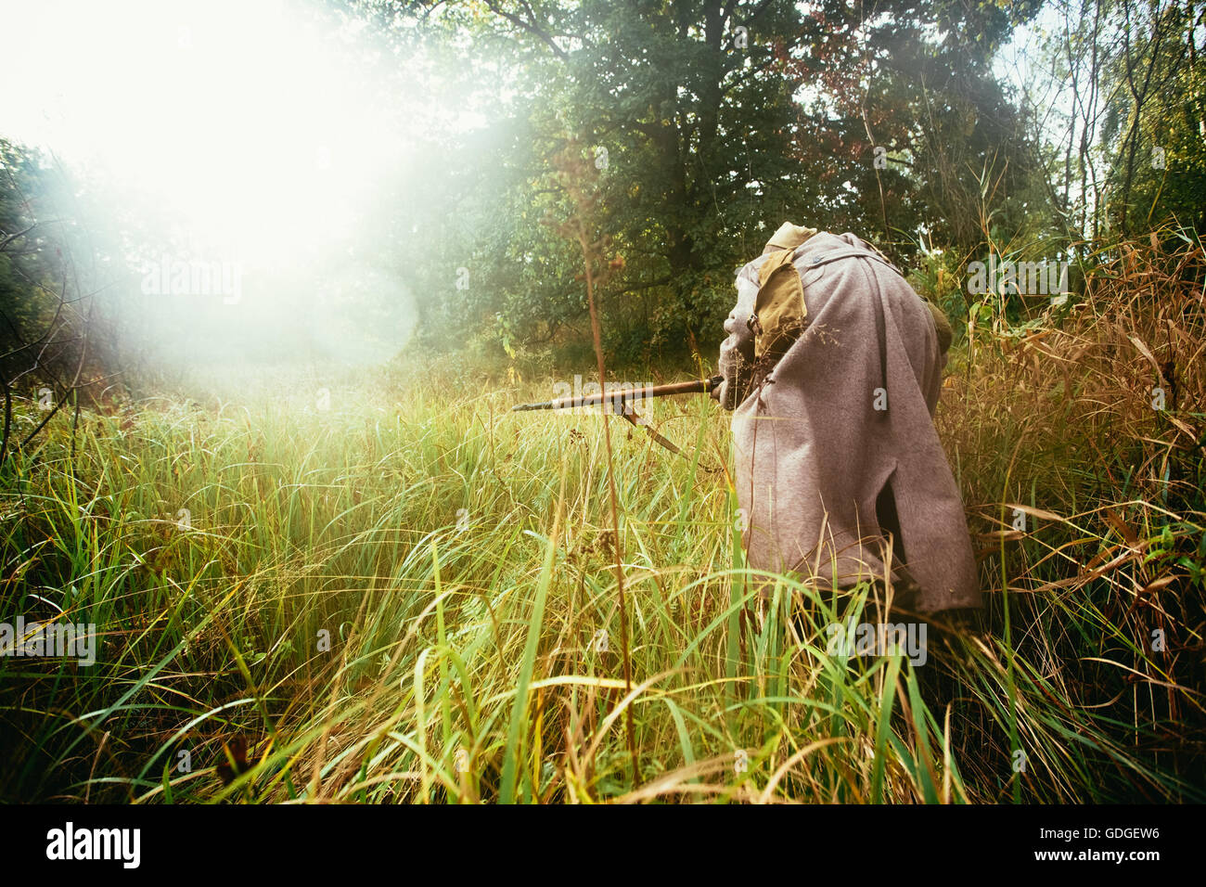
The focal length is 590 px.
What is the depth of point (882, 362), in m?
1.495
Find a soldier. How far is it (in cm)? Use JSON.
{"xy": [842, 425], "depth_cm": 145.5}
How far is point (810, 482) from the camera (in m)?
1.411
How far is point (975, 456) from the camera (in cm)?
196.0
